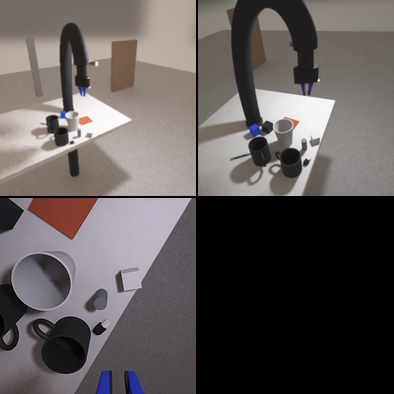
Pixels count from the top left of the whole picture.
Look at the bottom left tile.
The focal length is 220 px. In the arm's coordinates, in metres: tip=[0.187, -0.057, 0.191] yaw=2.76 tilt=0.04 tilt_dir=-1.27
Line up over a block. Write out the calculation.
Block: pixel (131, 279)
Going straight down, the gripper lands at: (115, 283)
Error right in the picture ≈ 0.028 m
Error up in the picture ≈ 0.018 m
Picture right, in the arm's axes = (cos(yaw), sin(yaw)) = (cos(2.76), sin(2.76)) = (-0.928, 0.372)
Picture up, in the arm's axes = (-sin(yaw), cos(yaw)) = (-0.372, -0.928)
Move = error right · picture right + error up · picture up = 0.028 · (-0.928, 0.372) + 0.018 · (-0.372, -0.928) = (-0.033, -0.006) m
New position = tip + move = (0.187, -0.057) + (-0.033, -0.006) = (0.154, -0.063) m
Distance to move = √((-0.033)² + (-0.006)²) = 0.034 m
Lined up before moving (within 0.02 m)? 0.034 ≥ 0.02, so no
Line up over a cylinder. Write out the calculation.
Cylinder: pixel (101, 299)
Going straight down, the gripper lands at: (115, 283)
Error right in the picture ≈ -0.024 m
Error up in the picture ≈ -0.014 m
Picture right, in the arm's axes = (cos(yaw), sin(yaw)) = (cos(2.76), sin(2.76)) = (-0.928, 0.372)
Picture up, in the arm's axes = (-sin(yaw), cos(yaw)) = (-0.372, -0.928)
Move = error right · picture right + error up · picture up = -0.024 · (-0.928, 0.372) + (-0.014) · (-0.372, -0.928) = (0.027, 0.004) m
New position = tip + move = (0.187, -0.057) + (0.027, 0.004) = (0.214, -0.053) m
Distance to move = √(0.027² + 0.004²) = 0.027 m
Lined up before moving (within 0.02 m)? 0.027 ≥ 0.02, so no
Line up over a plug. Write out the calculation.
Plug: pixel (101, 327)
Going straight down, the gripper lands at: (115, 283)
Error right in the picture ≈ -0.025 m
Error up in the picture ≈ -0.089 m
Picture right, in the arm's axes = (cos(yaw), sin(yaw)) = (cos(2.76), sin(2.76)) = (-0.928, 0.372)
Picture up, in the arm's axes = (-sin(yaw), cos(yaw)) = (-0.372, -0.928)
Move = error right · picture right + error up · picture up = -0.025 · (-0.928, 0.372) + (-0.089) · (-0.372, -0.928) = (0.056, 0.073) m
New position = tip + move = (0.187, -0.057) + (0.056, 0.073) = (0.243, 0.016) m
Distance to move = √(0.056² + 0.073²) = 0.092 m
Lined up before moving (within 0.02 m)? 0.092 ≥ 0.02, so no
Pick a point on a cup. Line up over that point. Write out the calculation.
Cup: pixel (44, 279)
Going straight down, the gripper lands at: (115, 283)
Error right in the picture ≈ -0.130 m
Error up in the picture ≈ 0.010 m
Picture right, in the arm's axes = (cos(yaw), sin(yaw)) = (cos(2.76), sin(2.76)) = (-0.928, 0.372)
Picture up, in the arm's axes = (-sin(yaw), cos(yaw)) = (-0.372, -0.928)
Move = error right · picture right + error up · picture up = -0.130 · (-0.928, 0.372) + 0.010 · (-0.372, -0.928) = (0.117, -0.058) m
New position = tip + move = (0.187, -0.057) + (0.117, -0.058) = (0.304, -0.115) m
Distance to move = √(0.117² + (-0.058)²) = 0.131 m
Lined up before moving (within 0.02 m)? 0.131 ≥ 0.02, so no
